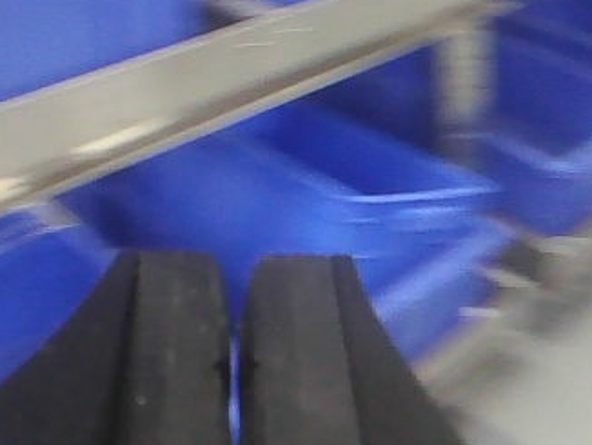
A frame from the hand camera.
1. Checking: how far is the point at (565, 404) from my camera right now? No need to be exact.
1.5 m
2. How far is the point at (26, 306) from me, looking through this camera? No need to be exact.
1.3 m
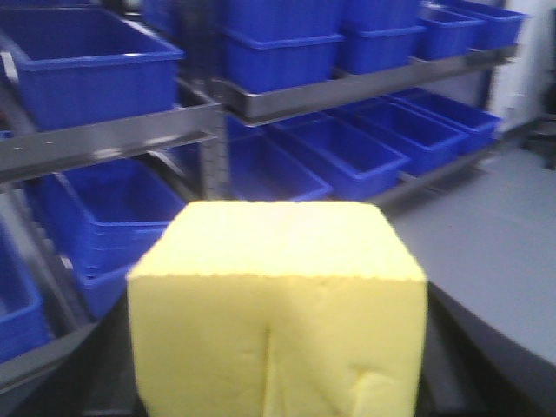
3. Checking: how far is the point at (210, 109) from my camera right now? No need to be exact.
1.2 m
4. How far is the point at (109, 233) from me, looking through this camera? No need to be exact.
1.1 m
